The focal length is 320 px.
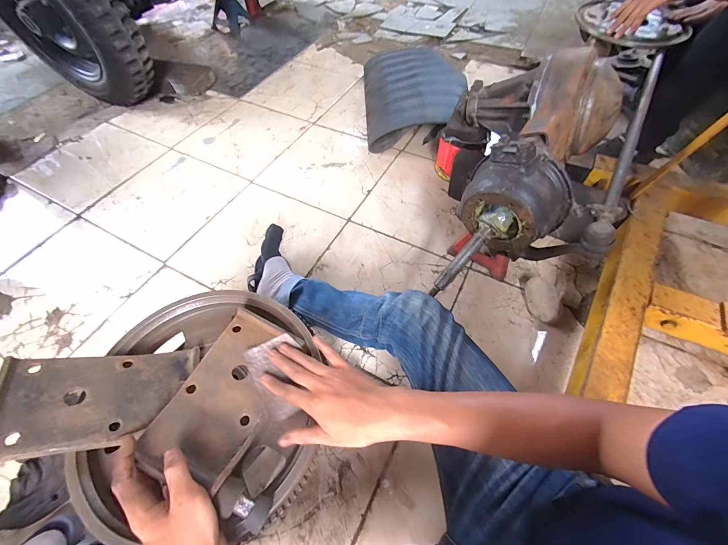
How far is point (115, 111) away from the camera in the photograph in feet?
4.659

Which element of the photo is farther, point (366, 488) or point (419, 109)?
point (419, 109)

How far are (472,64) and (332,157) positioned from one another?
3.135ft

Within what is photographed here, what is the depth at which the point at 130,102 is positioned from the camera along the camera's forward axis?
1.362 meters

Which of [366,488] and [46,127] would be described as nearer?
[366,488]

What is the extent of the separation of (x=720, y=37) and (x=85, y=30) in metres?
1.910

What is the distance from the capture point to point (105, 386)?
40.7cm

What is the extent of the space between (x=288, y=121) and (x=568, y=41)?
143.4cm

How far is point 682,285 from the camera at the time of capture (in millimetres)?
887

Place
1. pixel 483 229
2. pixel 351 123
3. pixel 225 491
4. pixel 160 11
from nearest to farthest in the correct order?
pixel 225 491
pixel 483 229
pixel 351 123
pixel 160 11

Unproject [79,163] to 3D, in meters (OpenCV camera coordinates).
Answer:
(-1.086, -0.419, 1.218)

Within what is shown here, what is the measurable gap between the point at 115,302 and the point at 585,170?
1.399 metres

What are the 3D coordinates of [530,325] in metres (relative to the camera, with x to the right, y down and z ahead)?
(0.433, 0.138, 0.830)

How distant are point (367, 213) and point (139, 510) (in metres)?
0.892

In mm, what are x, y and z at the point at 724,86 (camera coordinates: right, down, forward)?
(1061, -548, 938)

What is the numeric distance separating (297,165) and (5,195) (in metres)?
1.021

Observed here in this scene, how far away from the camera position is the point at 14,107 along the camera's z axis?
4.690 feet

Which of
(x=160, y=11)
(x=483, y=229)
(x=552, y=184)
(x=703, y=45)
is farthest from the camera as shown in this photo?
(x=160, y=11)

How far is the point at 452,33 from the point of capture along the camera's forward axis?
1.721 meters

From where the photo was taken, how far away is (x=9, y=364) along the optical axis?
36.6 cm

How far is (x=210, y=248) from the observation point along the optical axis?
98.9 cm

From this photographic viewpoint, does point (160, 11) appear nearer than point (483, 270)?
No

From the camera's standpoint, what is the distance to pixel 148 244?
3.260ft
